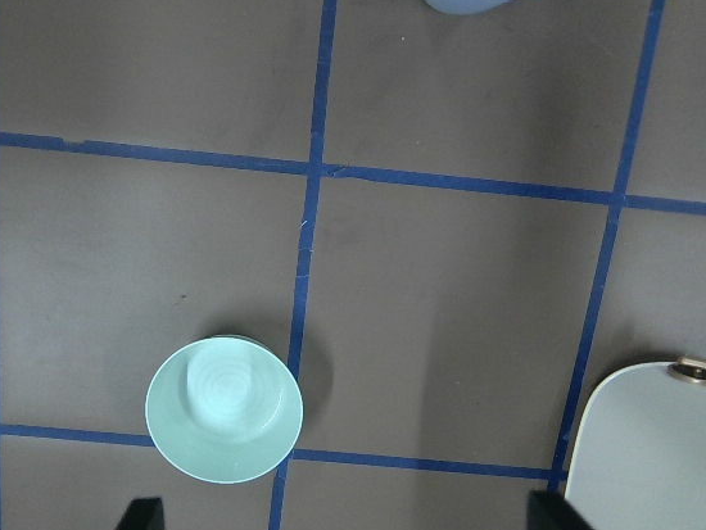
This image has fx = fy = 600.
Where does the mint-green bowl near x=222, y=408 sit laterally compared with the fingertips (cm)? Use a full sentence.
The left/right displacement of the mint-green bowl near x=222, y=408 relative to the tool tip is 7.6cm left.
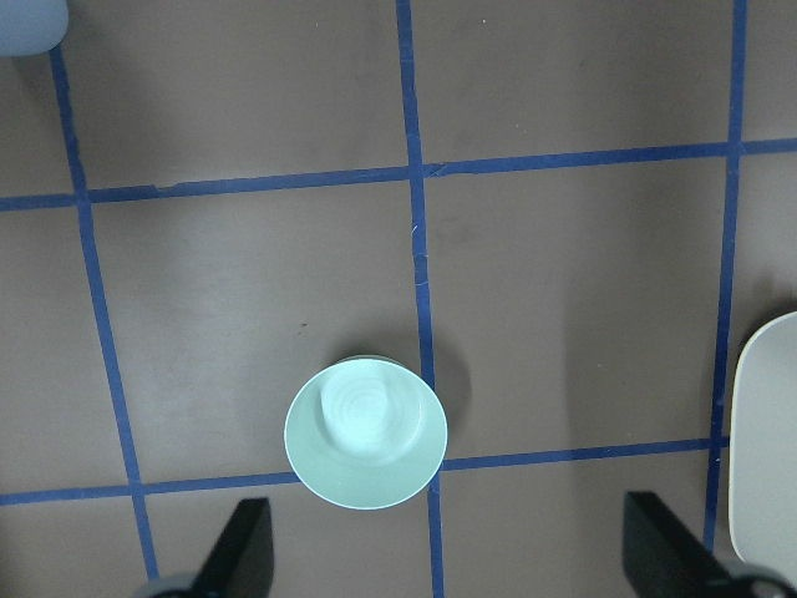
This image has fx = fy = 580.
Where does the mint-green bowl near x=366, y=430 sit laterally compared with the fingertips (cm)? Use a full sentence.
The left/right displacement of the mint-green bowl near x=366, y=430 relative to the tool tip is 4.1cm left.
